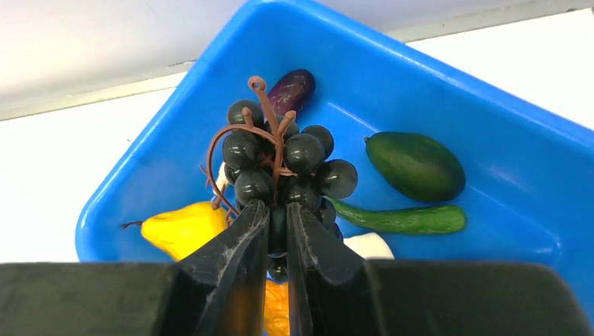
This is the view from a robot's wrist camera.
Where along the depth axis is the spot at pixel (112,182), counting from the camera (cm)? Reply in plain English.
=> 28.9 centimeters from the camera.
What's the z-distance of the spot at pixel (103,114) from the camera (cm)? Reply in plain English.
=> 47.2 centimeters.
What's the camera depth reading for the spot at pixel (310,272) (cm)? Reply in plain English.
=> The camera is 7.2 centimeters from the spot at pixel (310,272).
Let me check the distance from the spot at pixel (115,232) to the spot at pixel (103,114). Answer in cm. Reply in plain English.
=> Around 24.5 centimeters.
